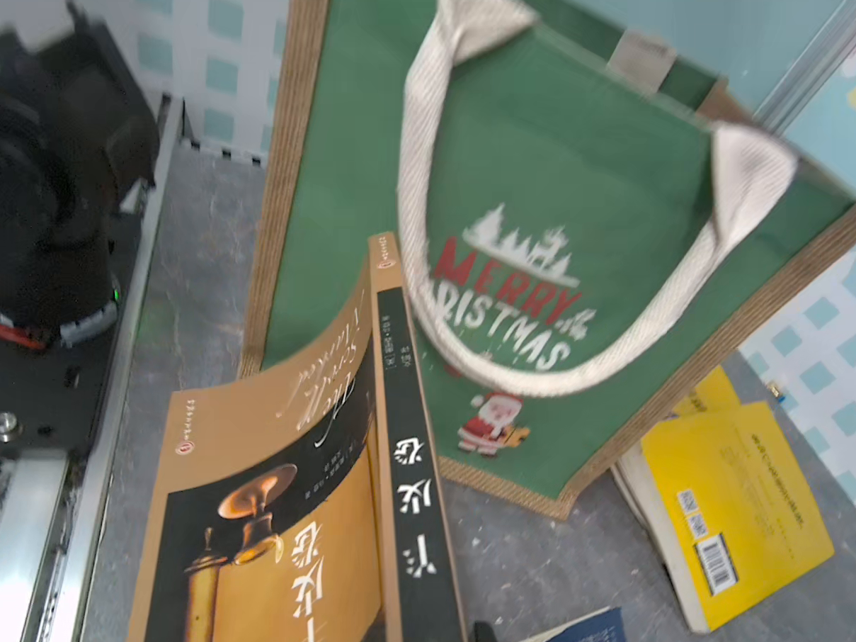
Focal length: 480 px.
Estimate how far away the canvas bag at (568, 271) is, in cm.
22.9
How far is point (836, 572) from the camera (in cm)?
44.7
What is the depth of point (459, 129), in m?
0.19
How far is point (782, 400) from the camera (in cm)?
64.7
